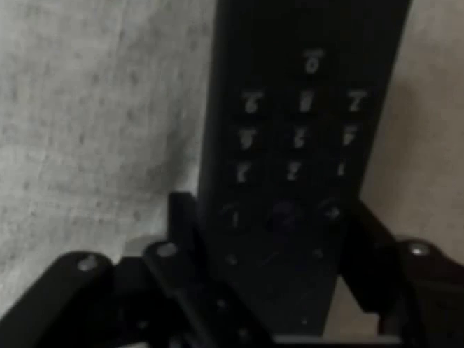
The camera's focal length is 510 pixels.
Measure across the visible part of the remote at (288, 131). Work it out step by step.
Physical span ~ 4.4 cm
Edge pixels: (206, 110), (369, 153)
Apparent span = sqrt((369 - 206)**2 + (153 - 110)**2) = 169 px
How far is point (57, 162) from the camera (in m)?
0.153
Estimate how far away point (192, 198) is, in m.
0.159
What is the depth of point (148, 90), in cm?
14.5
